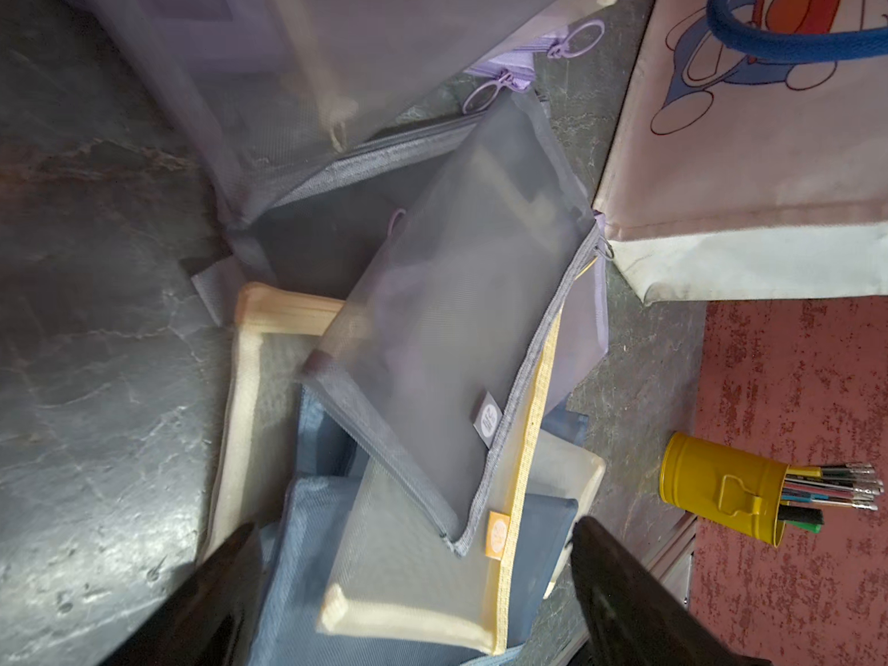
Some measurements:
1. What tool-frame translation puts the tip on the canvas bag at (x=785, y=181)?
23.4 cm to the right, then 5.1 cm up, then 19.3 cm forward
